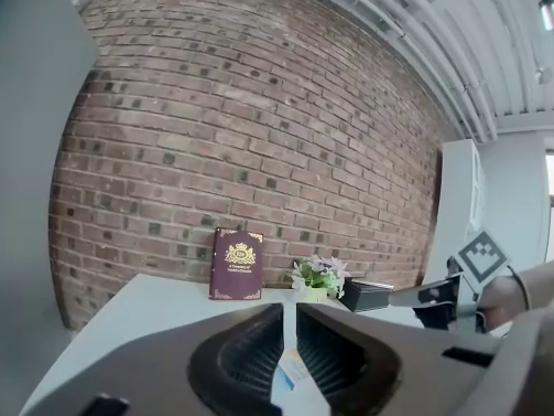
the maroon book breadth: 15.8 cm
